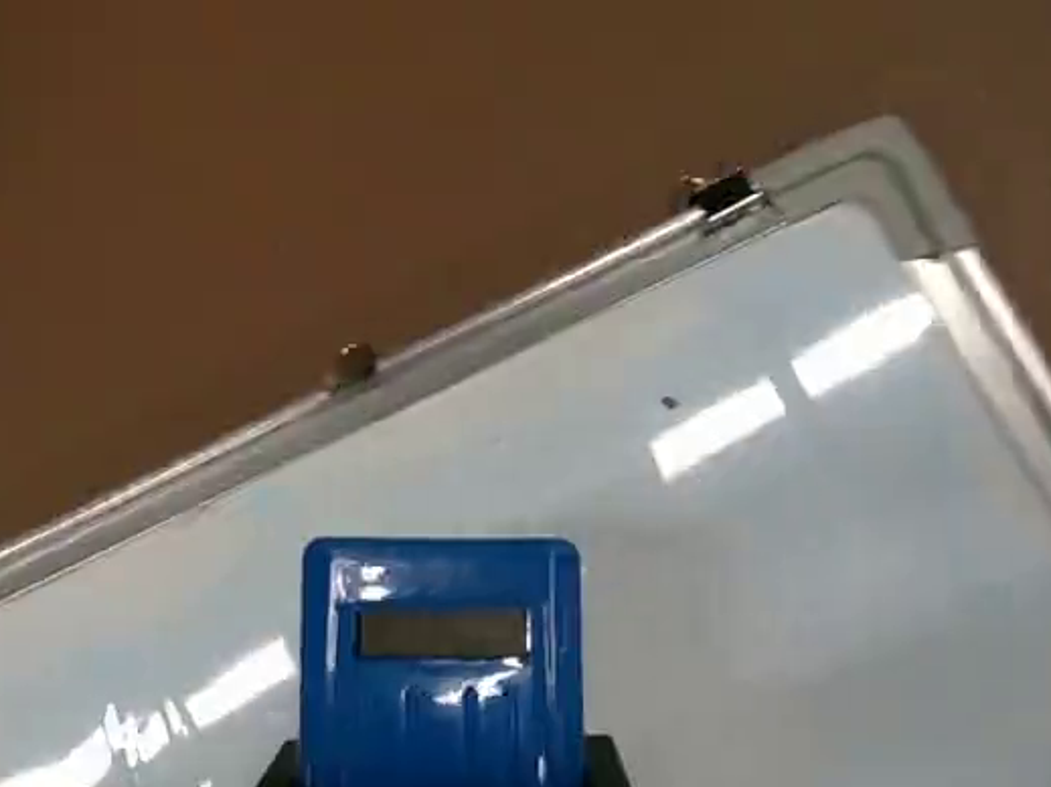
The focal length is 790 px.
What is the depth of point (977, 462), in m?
0.22
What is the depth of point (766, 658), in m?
0.22
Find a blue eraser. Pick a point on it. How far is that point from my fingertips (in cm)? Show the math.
Where the fingertips would meet: at (453, 763), depth ≈ 15.6 cm
Blue eraser: at (438, 731), depth ≈ 13.0 cm
Forward = object depth - fingertip depth = 13.0 - 15.6 = -2.6 cm
Right of the fingertips ≈ -0.1 cm
Down from the fingertips ≈ -1.4 cm
Straight-line distance = √(forward² + right² + down²) = √((-2.6)² + (-0.1)² + (-1.4)²) = 3.0 cm
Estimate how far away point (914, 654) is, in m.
0.21
